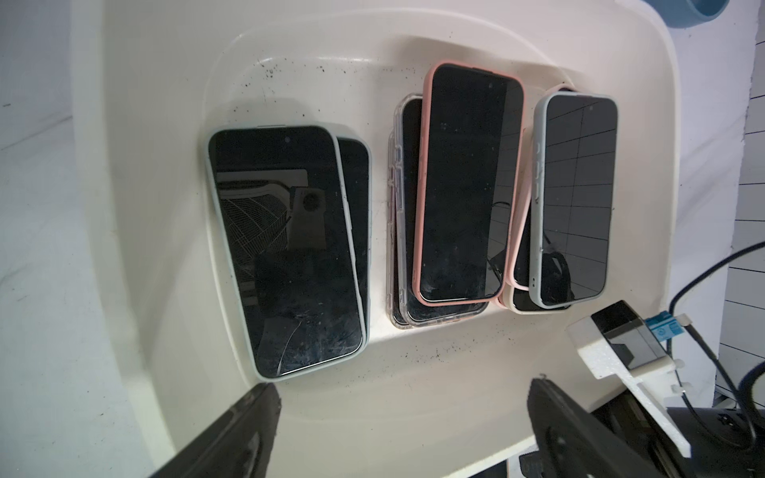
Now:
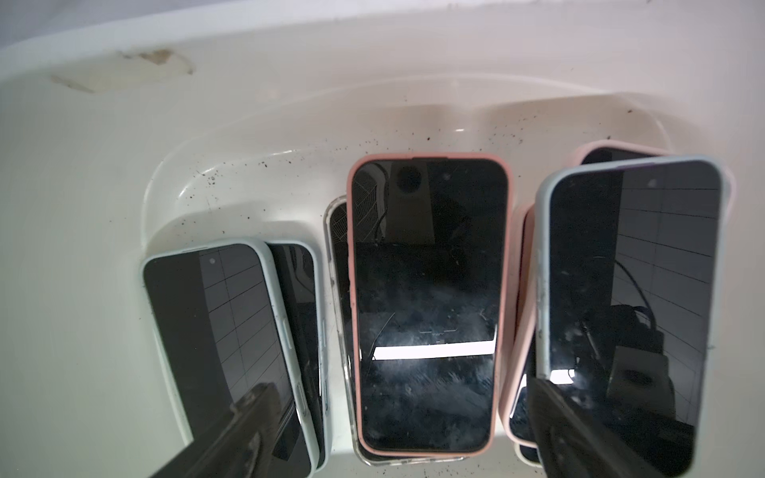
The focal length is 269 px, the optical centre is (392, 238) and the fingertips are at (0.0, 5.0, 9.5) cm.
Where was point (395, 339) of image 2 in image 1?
[449, 204]
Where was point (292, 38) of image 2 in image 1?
out of view
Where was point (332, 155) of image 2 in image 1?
[379, 74]
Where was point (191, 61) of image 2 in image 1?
out of view
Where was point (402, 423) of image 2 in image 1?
[448, 277]
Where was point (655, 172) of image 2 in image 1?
[591, 102]
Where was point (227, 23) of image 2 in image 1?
out of view
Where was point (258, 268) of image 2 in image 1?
[330, 151]
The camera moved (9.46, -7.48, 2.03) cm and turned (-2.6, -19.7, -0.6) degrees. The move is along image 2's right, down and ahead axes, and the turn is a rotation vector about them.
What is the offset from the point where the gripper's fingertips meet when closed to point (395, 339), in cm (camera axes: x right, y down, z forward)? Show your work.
Same point in image 1: (449, 204)
Lens distortion: small
Without the rotation = (449, 204) rotated by (2.6, 19.7, 0.6) degrees = (559, 187)
Disparity in x = 559 - 395 = 164 px
Pixels from centre = 559 - 392 = 167 px
Depth = (focal length × move right - pixels from centre × move ahead) / disparity = (269 × 9.46 - 167 × 2.03) / 164 = (2544.74 - 339.01) / 164 = 2205.73 / 164 = 13.4 cm
Right of the camera ≈ 0.1 cm
Down from the camera ≈ 4.7 cm
From the fingertips = (right, down, depth) - fingertips = (0.1, 4.7, 13.4) - (0.0, 5.0, 9.5) = (0.1, -0.3, 3.9) cm
Between the fingers? no
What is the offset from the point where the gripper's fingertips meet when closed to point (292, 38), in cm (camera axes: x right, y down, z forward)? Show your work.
Same point in image 1: out of view, so can't triangulate
Estimated depth ≈ 8.6 cm
Right of the camera ≈ -3.2 cm
Down from the camera ≈ -6.0 cm
From the fingertips = (right, down, depth) - fingertips = (-3.2, -6.0, 8.6) - (0.0, 5.0, 9.5) = (-3.2, -11.0, -0.9) cm
Between the fingers? no
